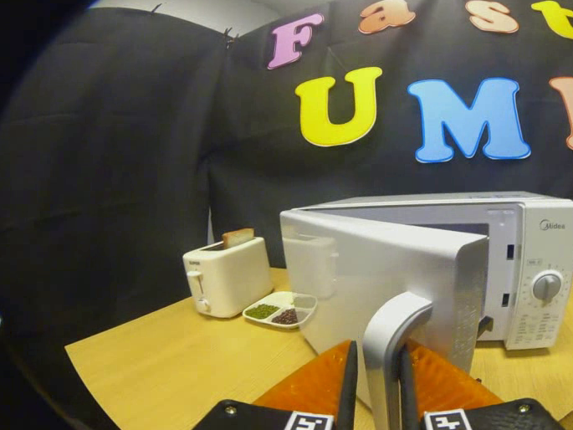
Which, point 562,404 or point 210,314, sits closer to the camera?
point 562,404

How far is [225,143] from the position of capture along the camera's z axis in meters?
1.09

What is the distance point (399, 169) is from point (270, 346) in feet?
2.01

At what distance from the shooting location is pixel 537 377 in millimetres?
164

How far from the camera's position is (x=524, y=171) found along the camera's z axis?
0.50 metres

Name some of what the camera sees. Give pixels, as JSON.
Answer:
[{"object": "microwave door", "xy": [380, 274]}]

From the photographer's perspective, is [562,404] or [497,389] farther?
[497,389]

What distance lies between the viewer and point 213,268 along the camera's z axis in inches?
21.49

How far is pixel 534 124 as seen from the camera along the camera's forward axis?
18.34 inches

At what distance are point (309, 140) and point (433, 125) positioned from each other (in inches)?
15.78

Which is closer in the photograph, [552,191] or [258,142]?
[552,191]

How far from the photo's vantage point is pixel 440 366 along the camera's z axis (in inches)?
3.51

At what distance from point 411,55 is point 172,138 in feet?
2.99

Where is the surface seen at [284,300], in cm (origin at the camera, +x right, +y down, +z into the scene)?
(-1.3, 22.5, 61.3)

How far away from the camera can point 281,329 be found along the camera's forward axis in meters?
0.50

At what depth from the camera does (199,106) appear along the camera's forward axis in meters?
1.07

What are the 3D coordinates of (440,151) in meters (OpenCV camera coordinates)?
(0.403, -0.211, 0.642)

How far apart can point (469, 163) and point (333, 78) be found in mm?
558
